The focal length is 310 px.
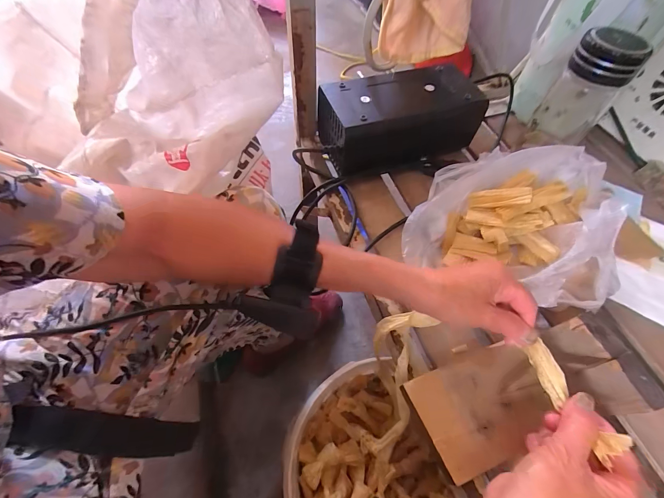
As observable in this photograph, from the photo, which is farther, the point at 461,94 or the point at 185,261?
the point at 461,94

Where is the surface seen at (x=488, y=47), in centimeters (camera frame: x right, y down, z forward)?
(25.8, -33.0, 51.2)

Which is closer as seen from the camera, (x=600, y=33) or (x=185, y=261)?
(x=185, y=261)

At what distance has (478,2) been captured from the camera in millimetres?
420

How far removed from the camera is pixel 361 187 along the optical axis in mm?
442

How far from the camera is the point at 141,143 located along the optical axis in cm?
32.1

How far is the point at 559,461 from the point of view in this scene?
0.20 m

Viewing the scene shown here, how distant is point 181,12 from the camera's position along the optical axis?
25.3cm

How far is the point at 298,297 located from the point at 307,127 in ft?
1.06

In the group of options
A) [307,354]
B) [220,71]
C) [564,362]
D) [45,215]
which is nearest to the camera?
[45,215]

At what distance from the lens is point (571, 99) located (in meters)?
0.43

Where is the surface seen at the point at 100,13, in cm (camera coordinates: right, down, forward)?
(-21.3, -21.7, 29.4)

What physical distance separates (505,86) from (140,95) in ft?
1.86

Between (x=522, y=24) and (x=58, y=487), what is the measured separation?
0.77 m

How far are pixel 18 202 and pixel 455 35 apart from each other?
0.44 metres

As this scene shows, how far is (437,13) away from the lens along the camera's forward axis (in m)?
0.36

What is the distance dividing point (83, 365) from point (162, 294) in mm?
84

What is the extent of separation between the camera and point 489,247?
0.34m

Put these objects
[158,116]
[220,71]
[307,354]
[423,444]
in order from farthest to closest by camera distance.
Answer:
[307,354] → [423,444] → [158,116] → [220,71]

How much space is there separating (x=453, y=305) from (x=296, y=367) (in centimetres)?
46.2

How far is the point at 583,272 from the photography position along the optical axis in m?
0.34

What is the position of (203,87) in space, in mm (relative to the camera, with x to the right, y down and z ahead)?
(-131, -165, 324)
